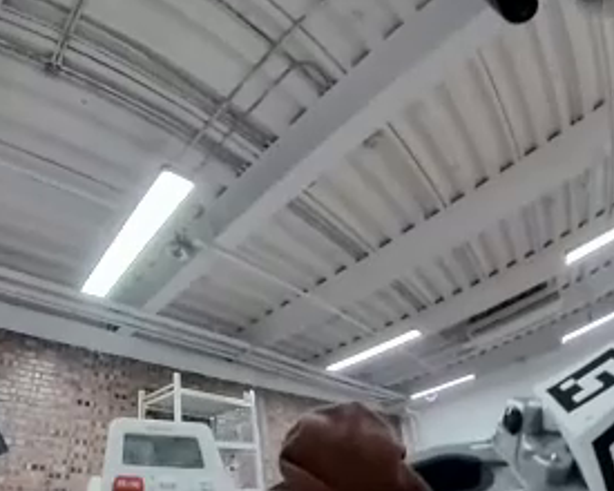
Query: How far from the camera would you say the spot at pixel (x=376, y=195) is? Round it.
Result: Roughly 2.9 metres.
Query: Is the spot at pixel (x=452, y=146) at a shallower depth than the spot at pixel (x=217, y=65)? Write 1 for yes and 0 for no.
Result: 0
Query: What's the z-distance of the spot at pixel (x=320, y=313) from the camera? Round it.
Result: Roughly 3.7 metres.
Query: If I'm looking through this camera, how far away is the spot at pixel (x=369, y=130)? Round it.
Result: Roughly 2.1 metres.
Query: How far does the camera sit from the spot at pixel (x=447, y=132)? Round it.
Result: Roughly 2.7 metres.
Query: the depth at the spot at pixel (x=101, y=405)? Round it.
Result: Roughly 2.3 metres.
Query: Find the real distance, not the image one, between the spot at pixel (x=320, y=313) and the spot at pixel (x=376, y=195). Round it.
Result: Roughly 1.4 metres.
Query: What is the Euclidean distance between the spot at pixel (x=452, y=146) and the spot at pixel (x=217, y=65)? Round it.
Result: Roughly 1.8 metres.
